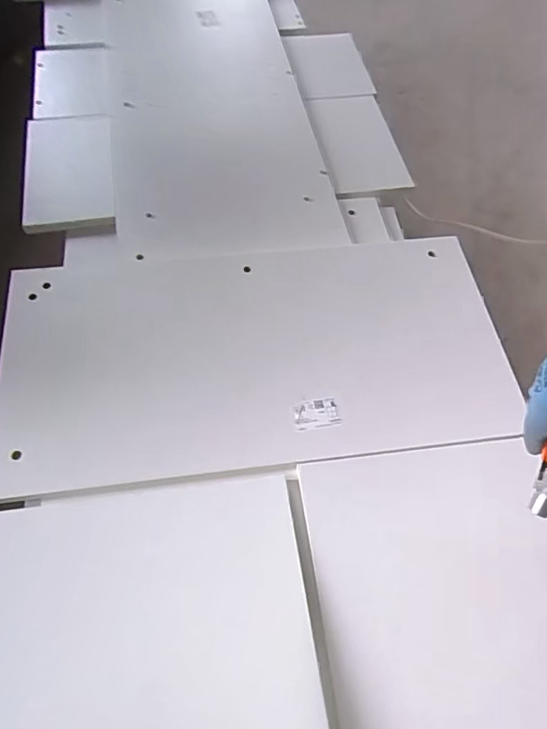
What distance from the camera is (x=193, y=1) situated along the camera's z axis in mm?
1163

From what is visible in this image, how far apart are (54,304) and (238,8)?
0.905 m

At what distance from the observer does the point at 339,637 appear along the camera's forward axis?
56.0cm

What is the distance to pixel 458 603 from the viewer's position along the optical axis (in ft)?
1.911

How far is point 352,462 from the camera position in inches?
24.05

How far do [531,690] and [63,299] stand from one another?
0.752m

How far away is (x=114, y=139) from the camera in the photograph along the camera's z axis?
3.059ft

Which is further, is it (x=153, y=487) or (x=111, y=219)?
(x=111, y=219)

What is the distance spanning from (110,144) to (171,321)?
41.1 centimetres

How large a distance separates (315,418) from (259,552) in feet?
0.570

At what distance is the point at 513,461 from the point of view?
2.007 ft

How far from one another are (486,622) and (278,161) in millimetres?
764

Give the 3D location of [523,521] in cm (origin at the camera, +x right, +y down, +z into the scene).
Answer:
(29.9, 18.8, 60.0)

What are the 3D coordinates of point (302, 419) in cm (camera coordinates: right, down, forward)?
(3.6, 7.0, 63.3)

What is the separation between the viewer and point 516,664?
550 mm

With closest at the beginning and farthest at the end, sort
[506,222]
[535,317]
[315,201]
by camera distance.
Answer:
[315,201] < [535,317] < [506,222]

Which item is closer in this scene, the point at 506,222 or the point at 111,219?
the point at 111,219

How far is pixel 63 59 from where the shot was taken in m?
1.078

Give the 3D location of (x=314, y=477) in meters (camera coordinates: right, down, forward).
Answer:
(0.050, 0.138, 0.610)

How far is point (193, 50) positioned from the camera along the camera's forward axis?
103.3cm

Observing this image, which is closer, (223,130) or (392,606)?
(392,606)

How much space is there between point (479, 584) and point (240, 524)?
0.288 metres

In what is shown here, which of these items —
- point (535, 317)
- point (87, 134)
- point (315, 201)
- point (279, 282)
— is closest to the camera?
point (279, 282)
